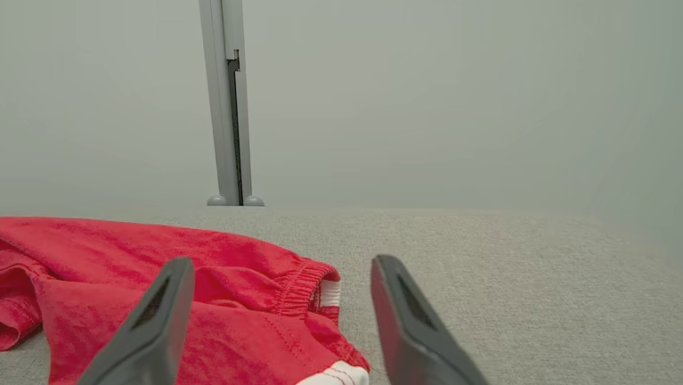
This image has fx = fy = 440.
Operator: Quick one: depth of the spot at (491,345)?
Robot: 294 mm
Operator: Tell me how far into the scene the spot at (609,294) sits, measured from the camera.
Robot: 364 mm
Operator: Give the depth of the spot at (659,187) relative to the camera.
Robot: 842 mm
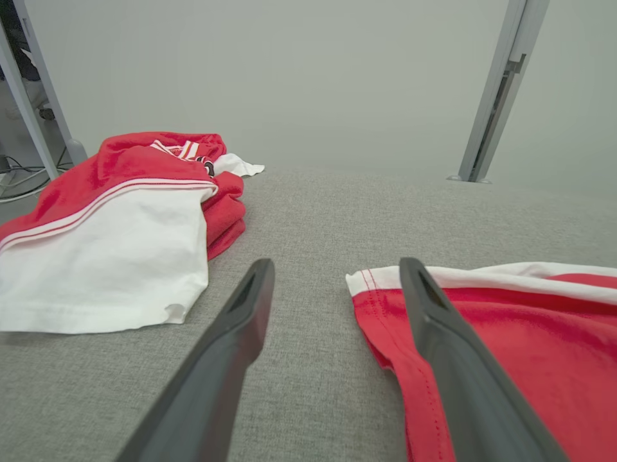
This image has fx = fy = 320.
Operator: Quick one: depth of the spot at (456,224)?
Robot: 289 mm
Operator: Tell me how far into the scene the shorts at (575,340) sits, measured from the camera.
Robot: 167 mm
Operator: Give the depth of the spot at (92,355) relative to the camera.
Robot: 189 mm
